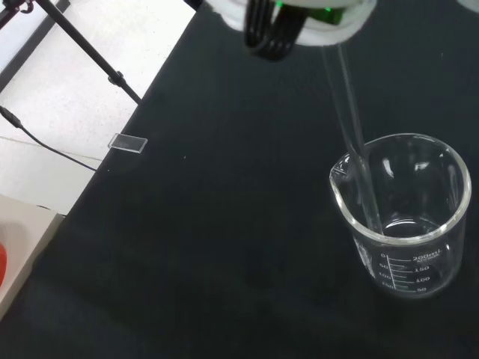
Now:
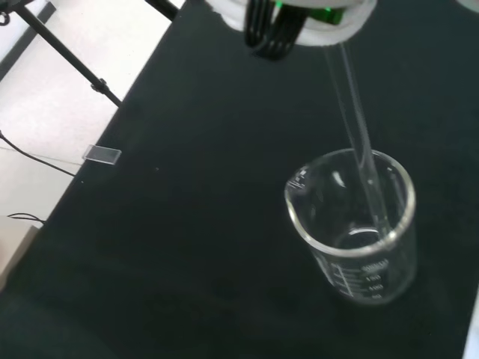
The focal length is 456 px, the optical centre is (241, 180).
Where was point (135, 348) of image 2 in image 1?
[165, 337]
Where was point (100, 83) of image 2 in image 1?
[117, 76]
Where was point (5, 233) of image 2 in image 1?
[30, 220]
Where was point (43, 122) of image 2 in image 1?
[58, 115]
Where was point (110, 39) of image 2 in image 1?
[125, 33]
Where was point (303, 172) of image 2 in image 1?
[346, 159]
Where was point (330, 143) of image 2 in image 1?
[366, 132]
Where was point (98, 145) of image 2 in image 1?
[124, 134]
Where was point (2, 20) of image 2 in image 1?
[25, 8]
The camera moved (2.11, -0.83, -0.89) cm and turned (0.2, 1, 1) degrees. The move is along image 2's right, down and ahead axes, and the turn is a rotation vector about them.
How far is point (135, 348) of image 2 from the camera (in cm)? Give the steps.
Match in image 1: (165, 337)
Lens distortion: small
Corrected for the turn = (165, 337) rotated by (-0.2, -1, -1) degrees = (159, 341)
Shift in x = 159 - 135 = 24 px
Pixels from centre = 159 - 241 = -82 px
Depth = (focal length · move right - pixels from centre · move ahead) / shift = (456 · 2.11 - (-82) · (-0.89)) / 24 = (962.16 - 72.98) / 24 = 889.18 / 24 = 37.0 cm
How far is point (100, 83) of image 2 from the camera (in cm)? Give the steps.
Match in image 1: (117, 76)
Lens distortion: small
Corrected for the turn = (117, 76) rotated by (-0.2, -1, -1) degrees = (107, 79)
Shift in x = 107 - 100 = 7 px, too small to triangulate
Depth ≈ 111.8 cm
